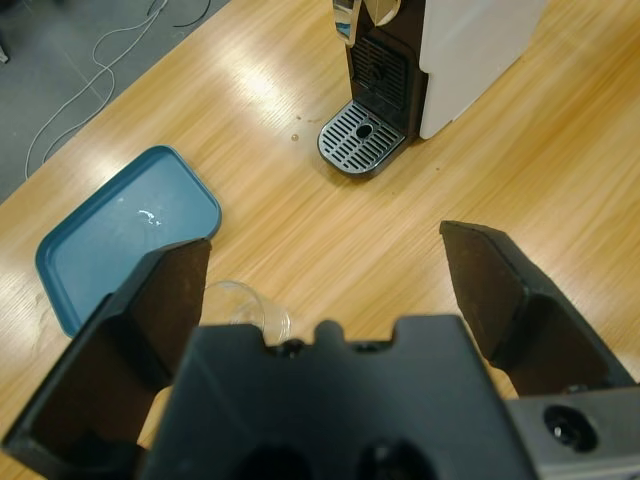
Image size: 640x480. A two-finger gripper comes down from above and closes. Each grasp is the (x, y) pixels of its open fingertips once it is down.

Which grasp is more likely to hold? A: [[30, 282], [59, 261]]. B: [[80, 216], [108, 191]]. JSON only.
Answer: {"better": "A", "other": "too_narrow"}

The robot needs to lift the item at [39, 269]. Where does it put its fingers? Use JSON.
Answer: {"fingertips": [[90, 190], [108, 210]]}

